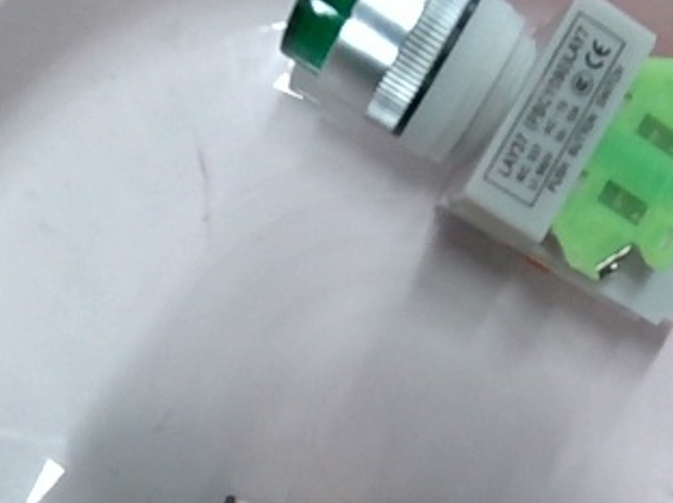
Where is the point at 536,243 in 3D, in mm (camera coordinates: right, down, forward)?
(30, -1, 124)

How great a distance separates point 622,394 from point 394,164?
0.061 metres

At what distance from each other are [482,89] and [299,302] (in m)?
0.050

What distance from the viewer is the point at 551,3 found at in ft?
0.466

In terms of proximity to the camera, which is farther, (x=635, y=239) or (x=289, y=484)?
(x=289, y=484)

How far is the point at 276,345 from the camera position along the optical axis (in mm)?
150

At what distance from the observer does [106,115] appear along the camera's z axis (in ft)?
0.482

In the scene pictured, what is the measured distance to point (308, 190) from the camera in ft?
0.490

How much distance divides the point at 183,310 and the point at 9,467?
39 millimetres

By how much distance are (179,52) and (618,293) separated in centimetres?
8.3

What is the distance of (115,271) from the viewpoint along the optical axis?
14.8 centimetres

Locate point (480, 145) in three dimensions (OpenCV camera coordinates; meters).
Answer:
(0.022, -0.016, 0.128)

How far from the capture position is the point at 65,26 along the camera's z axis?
0.141 meters

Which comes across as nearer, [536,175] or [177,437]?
[536,175]

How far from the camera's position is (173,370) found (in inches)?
5.86

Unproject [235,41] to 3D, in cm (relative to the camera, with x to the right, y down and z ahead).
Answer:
(-1.6, -3.5, 14.7)

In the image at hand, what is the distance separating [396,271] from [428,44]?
0.140 feet

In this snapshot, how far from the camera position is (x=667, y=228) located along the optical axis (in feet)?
0.407

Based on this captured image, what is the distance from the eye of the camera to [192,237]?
0.149 metres
